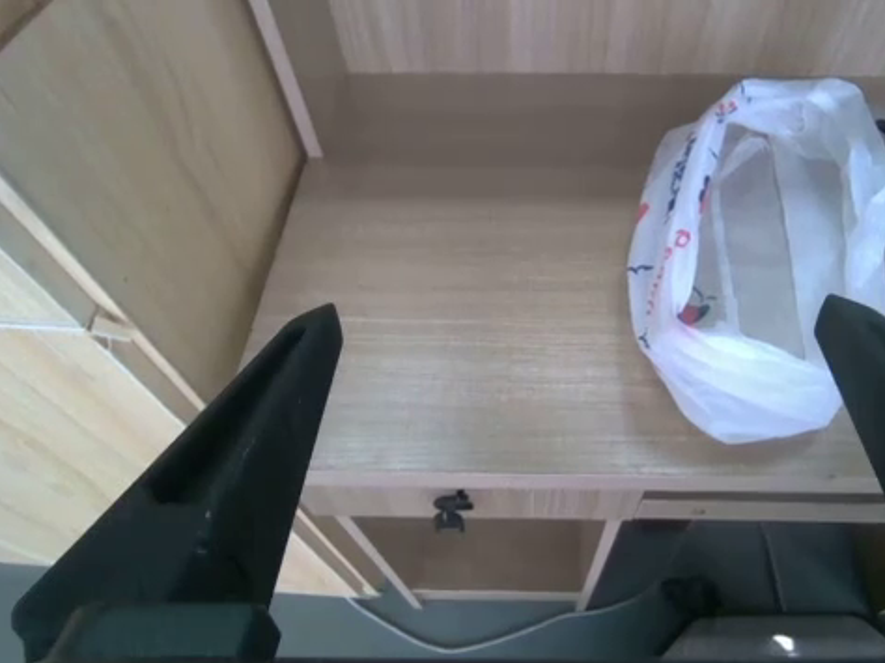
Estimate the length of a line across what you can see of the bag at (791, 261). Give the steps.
Real size ~ 19.3 cm
Edges: (630, 261), (884, 261)
Size in pixels = 884 - 630 = 254 px
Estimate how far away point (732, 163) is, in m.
0.596
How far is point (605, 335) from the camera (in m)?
0.496
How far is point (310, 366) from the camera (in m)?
0.113
